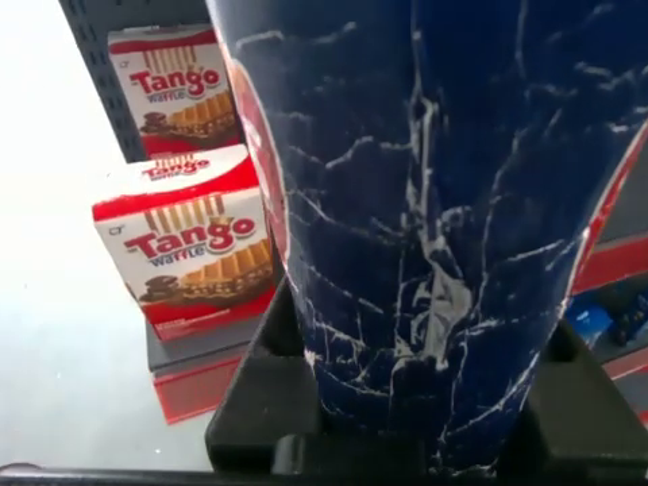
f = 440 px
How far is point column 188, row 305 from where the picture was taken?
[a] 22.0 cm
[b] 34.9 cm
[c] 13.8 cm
b
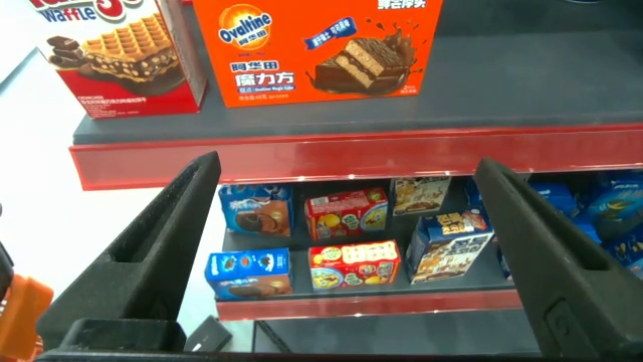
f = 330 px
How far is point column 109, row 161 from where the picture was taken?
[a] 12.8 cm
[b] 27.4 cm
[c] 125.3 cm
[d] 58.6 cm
b
